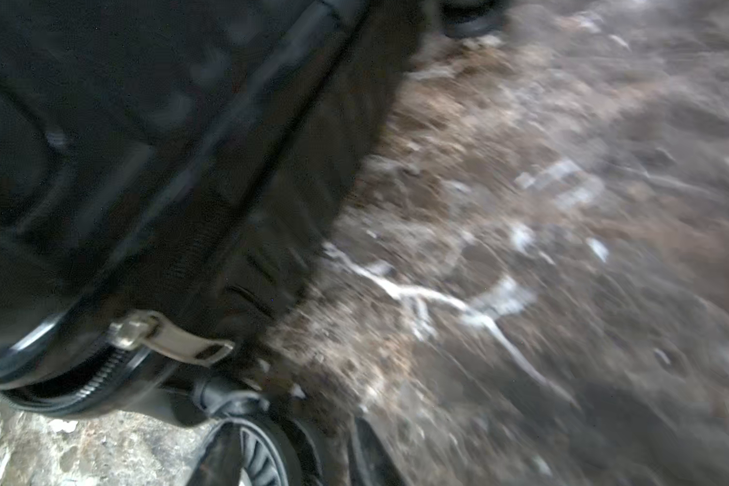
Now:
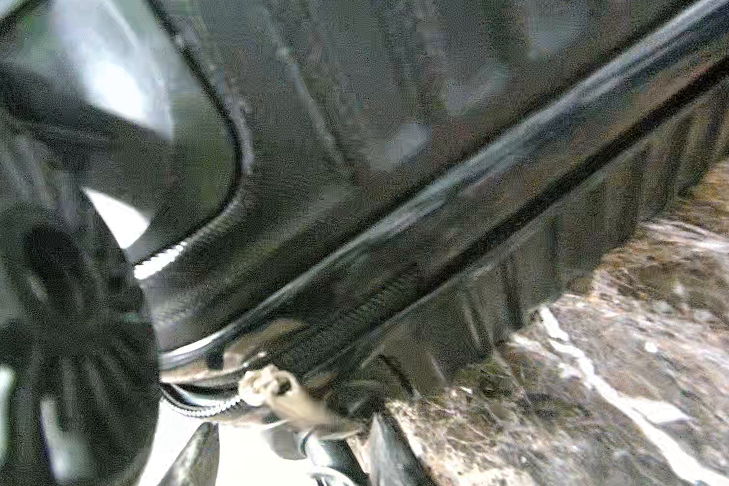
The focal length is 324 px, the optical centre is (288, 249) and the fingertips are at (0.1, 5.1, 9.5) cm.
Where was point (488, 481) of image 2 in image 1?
[311, 357]
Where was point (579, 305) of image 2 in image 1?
[336, 223]
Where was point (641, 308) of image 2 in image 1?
[364, 212]
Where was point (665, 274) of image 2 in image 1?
[373, 189]
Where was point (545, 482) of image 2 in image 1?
[339, 339]
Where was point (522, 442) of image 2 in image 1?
[324, 322]
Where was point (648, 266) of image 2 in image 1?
[365, 188]
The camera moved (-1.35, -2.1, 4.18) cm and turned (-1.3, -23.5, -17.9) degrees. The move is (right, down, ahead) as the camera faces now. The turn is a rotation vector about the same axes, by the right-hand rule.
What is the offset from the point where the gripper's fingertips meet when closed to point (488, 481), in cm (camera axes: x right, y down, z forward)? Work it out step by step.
Match in image 1: (311, 357)
Lens distortion: small
Without the rotation = (311, 357) rotated by (1.3, 23.5, 17.9) degrees = (415, 383)
Disparity in y = 383 - 481 = -98 px
Pixels from centre = 383 - 249 = 134 px
Depth = (focal length × move down - pixels from centre × move ahead) / disparity = (324 × (-2.1) - 134 × 4.18) / (-98) = (-680.4 - 560.12) / (-98) = -1240.52 / (-98) = 12.7 cm
Right of the camera ≈ 7.9 cm
Down from the camera ≈ 8.5 cm
Offset = (right, down, depth) - fingertips = (7.9, 8.5, 12.7) - (0.1, 5.1, 9.5) = (7.8, 3.4, 3.2) cm
Between the fingers? no
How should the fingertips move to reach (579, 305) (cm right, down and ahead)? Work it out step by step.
Match in image 1: (336, 223)
Lens distortion: small
Without the rotation = (336, 223) rotated by (1.3, 23.5, 17.9) degrees = (496, 253)
Disparity in x = 496 - 579 = -83 px
Pixels from centre = 496 - 288 = 208 px
Depth = (focal length × move right - pixels from centre × move ahead) / disparity = (324 × (-1.35) - 208 × 4.18) / (-83) = (-437.4 - 869.44) / (-83) = -1306.84 / (-83) = 15.7 cm
Right of the camera ≈ 14.2 cm
Down from the camera ≈ 2.6 cm
Offset = (right, down, depth) - fingertips = (14.2, 2.6, 15.7) - (0.1, 5.1, 9.5) = (14.1, -2.5, 6.2) cm
Between the fingers? no
